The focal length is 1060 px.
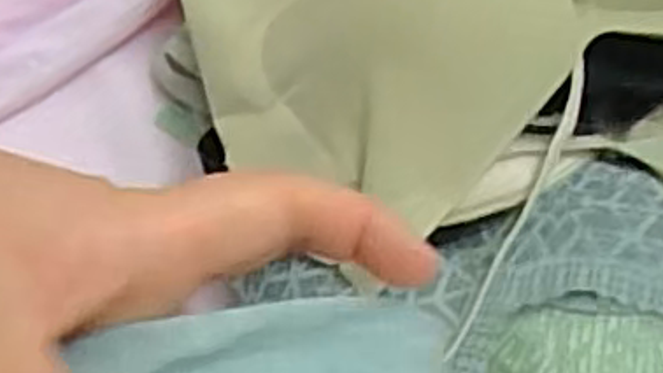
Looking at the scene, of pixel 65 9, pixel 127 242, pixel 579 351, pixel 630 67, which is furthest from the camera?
pixel 65 9

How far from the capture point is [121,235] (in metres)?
0.228

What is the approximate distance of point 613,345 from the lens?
40.3 centimetres

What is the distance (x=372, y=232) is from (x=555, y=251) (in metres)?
0.190

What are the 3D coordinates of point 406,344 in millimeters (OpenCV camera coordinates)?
(18, 38, 257)

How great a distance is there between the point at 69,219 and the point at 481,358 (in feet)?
0.755

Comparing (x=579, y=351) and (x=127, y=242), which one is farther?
(x=579, y=351)

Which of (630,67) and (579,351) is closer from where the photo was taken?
(579,351)

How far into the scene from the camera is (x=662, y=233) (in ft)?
1.377

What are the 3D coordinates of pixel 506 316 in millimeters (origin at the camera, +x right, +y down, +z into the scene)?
(69, 51, 416)

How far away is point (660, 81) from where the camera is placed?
0.456 metres

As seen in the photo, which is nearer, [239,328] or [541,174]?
[239,328]

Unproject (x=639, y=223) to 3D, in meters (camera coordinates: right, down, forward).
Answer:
(0.125, 0.015, 0.420)

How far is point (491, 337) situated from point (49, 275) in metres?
0.236

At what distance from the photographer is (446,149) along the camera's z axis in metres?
0.432

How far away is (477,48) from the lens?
436 millimetres

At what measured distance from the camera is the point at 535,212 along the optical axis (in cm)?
43.1

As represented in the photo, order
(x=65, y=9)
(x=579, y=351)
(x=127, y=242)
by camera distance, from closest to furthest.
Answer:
(x=127, y=242)
(x=579, y=351)
(x=65, y=9)

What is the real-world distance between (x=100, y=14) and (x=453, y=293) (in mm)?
266

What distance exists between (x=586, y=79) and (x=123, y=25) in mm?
256

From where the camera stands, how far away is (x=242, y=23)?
0.509 metres

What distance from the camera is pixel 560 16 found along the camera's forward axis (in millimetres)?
455

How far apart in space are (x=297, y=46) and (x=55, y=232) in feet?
0.873
